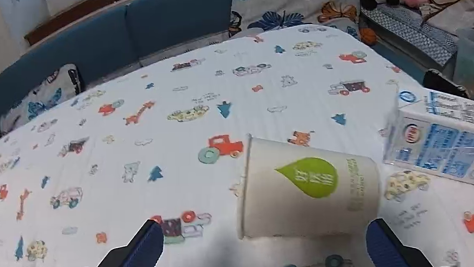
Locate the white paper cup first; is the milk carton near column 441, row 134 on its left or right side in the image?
right
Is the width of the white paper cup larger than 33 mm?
yes
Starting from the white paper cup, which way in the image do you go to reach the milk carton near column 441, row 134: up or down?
up
